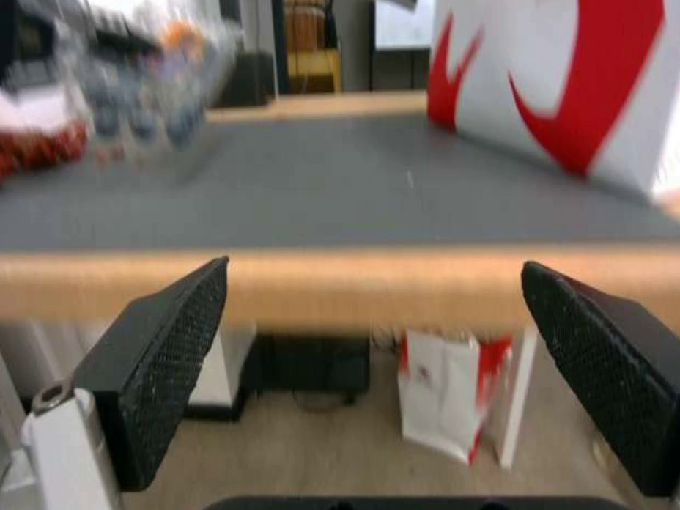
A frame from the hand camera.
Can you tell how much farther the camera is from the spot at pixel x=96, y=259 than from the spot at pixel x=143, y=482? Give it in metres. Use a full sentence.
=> With the spot at pixel x=143, y=482 set to zero depth, the spot at pixel x=96, y=259 sits at 0.136 m.
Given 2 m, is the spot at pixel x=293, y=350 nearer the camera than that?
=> Yes
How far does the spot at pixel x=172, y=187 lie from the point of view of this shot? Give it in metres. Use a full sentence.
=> Along the camera's viewing axis, the spot at pixel x=172, y=187 is 0.305 m out.
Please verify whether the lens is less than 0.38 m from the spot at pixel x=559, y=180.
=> Yes
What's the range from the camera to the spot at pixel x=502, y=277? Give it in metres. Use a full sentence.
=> From the viewpoint of this photo, the spot at pixel x=502, y=277 is 0.175 m away.
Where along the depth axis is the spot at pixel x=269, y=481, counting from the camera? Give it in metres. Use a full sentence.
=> The spot at pixel x=269, y=481 lies at roughly 1.007 m from the camera.
